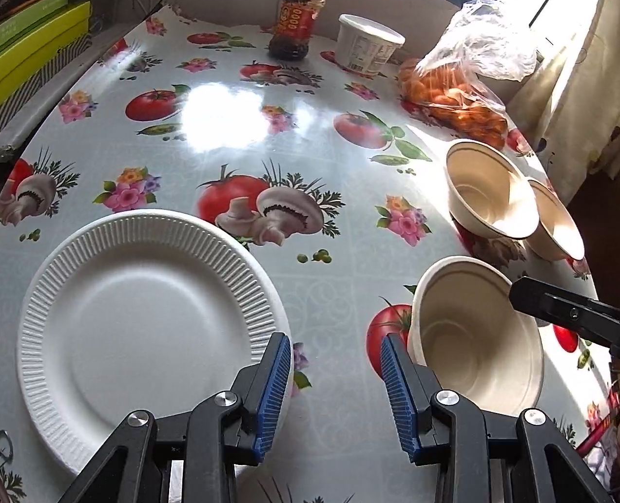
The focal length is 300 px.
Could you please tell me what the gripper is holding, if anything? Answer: Nothing; the jaws are open and empty.
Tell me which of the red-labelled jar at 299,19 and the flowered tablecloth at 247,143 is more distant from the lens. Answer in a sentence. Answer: Measured from the camera, the farther of the red-labelled jar at 299,19 and the flowered tablecloth at 247,143 is the red-labelled jar.
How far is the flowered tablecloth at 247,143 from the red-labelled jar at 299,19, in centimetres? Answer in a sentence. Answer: Taking depth into account, the flowered tablecloth at 247,143 and the red-labelled jar at 299,19 are 25.8 cm apart.
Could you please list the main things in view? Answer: White plate, beige bowls, white tub, dark jar with a red label, plastic bag of orange items, patterned tablecloth, curtain, black gripper arms.
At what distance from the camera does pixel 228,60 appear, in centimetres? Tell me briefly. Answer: The z-distance from the camera to pixel 228,60 is 37.0 cm.
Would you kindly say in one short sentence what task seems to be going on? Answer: The robot seems to be handling or arranging disposable tableware on a table, though the exact task isn't clear.
